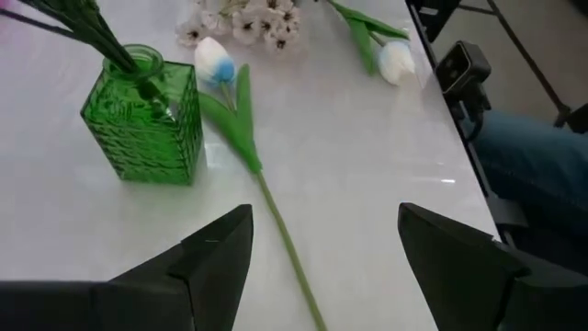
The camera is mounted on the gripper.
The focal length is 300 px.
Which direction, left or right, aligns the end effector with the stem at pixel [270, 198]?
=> left
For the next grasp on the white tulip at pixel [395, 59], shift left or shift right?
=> right
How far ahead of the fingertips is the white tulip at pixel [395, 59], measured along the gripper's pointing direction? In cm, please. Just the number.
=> 24.9
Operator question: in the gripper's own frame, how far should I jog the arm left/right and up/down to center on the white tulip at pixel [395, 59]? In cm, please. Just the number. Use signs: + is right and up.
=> (9.7, 5.7)
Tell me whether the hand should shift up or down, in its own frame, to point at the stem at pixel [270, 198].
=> down
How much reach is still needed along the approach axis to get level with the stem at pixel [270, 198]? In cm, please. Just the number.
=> 11.5
